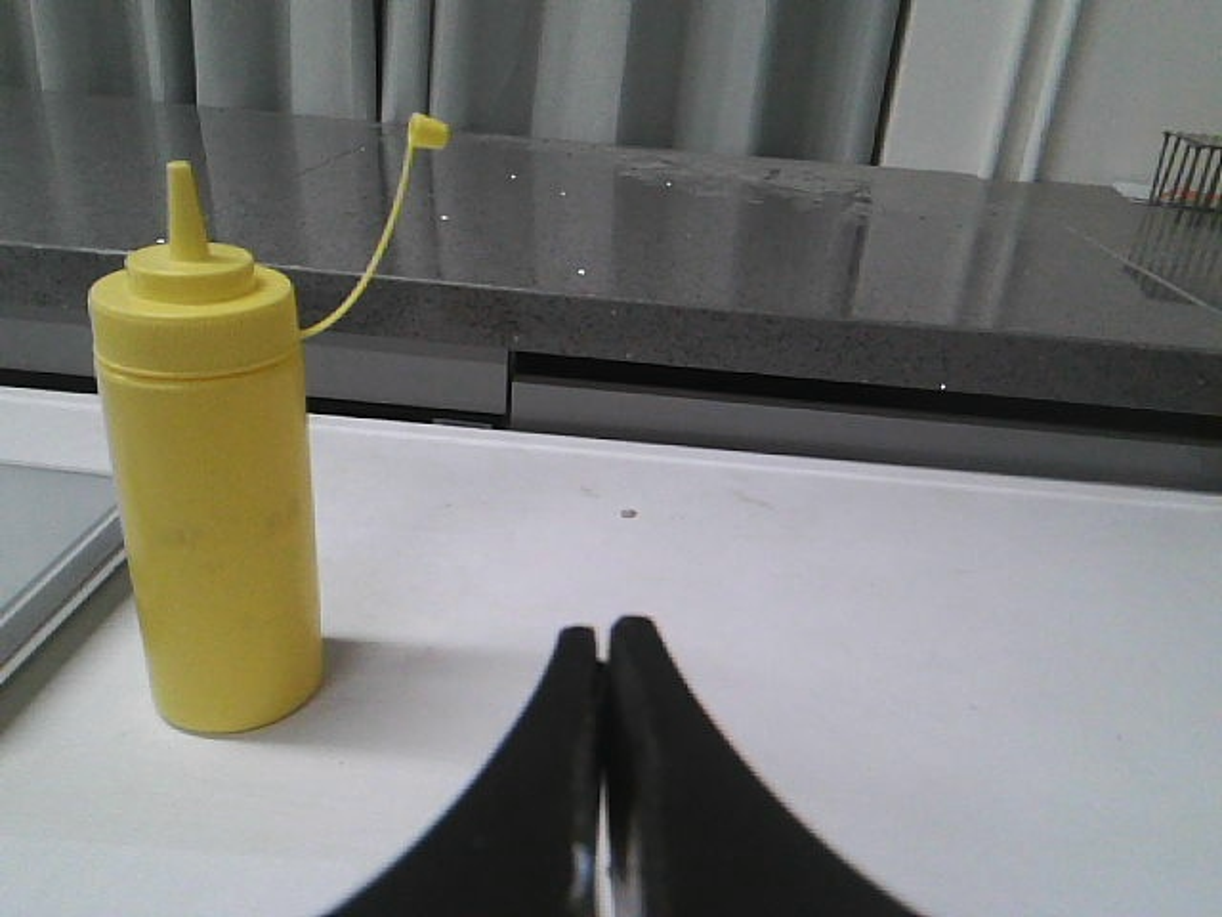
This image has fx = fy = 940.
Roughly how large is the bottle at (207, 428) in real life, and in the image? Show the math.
Real size ≈ 19.9 cm
Endpoints: (174, 162), (245, 729)
Apparent size = √((245 - 174)² + (729 - 162)²) = 571 px
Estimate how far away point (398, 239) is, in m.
0.638
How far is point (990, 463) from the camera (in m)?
0.605
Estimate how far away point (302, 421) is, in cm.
32.7
